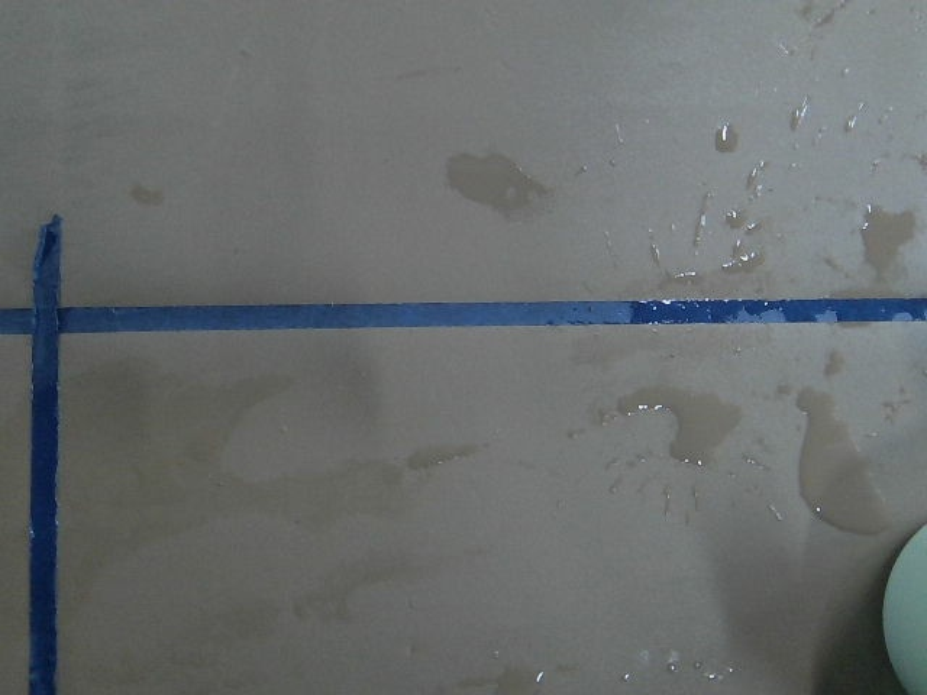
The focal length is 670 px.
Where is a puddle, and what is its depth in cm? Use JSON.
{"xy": [837, 488], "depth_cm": 29.2}
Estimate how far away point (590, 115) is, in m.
0.291
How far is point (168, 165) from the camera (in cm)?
27.1
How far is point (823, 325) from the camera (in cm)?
29.6
